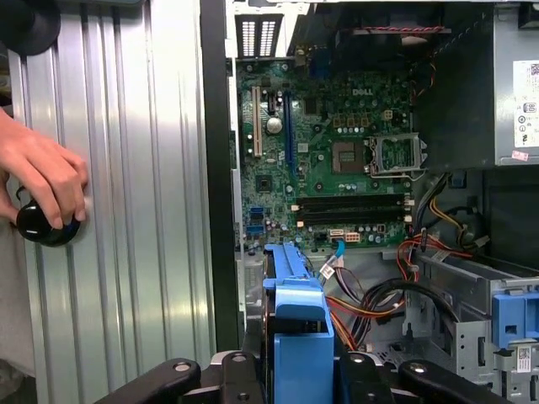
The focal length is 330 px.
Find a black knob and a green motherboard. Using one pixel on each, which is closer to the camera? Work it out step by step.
Black knob: pixel (42, 226), depth ≈ 38.0 cm
Green motherboard: pixel (337, 160), depth ≈ 43.2 cm
Depths: 38.0 < 43.2
Closer to the camera: black knob
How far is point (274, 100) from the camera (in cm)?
41.9
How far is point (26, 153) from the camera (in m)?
0.367
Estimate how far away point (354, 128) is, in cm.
43.1
